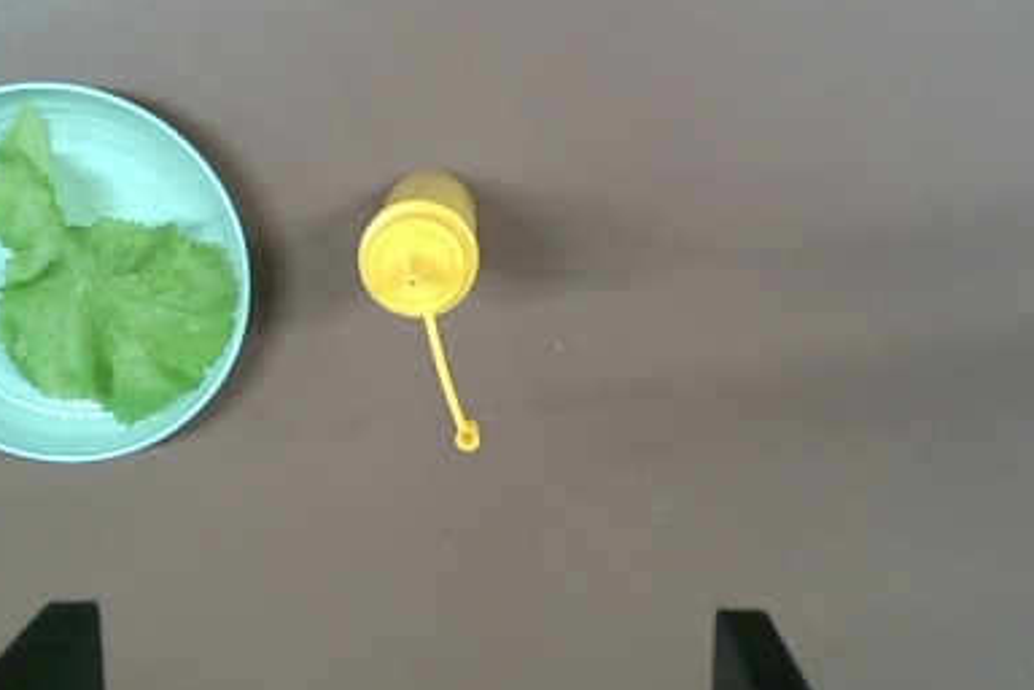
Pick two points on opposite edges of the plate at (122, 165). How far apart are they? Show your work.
Real size: about 19.8 cm
Edges: (55, 84), (55, 462)
Apparent size = 462 - 84 = 378 px
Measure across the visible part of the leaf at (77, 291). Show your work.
Real size: about 9.7 cm
Edges: (19, 371), (130, 222)
Apparent size = sqrt((130 - 19)^2 + (371 - 222)^2) = 186 px
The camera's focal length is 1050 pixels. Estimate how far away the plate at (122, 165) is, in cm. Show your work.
Depth = focal length * real size / apparent size = 1050 * 19.8 / 378 = 55.0 cm
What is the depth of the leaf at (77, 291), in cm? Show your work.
Depth = focal length * real size / apparent size = 1050 * 9.7 / 186 = 54.8 cm
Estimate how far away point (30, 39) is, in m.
0.530
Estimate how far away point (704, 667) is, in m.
0.605
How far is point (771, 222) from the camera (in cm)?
55.3
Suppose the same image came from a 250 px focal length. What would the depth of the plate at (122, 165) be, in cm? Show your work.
Depth = focal length * real size / apparent size = 250 * 19.8 / 378 = 13.1 cm
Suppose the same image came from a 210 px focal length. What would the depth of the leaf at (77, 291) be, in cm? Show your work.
Depth = focal length * real size / apparent size = 210 * 9.7 / 186 = 11.0 cm
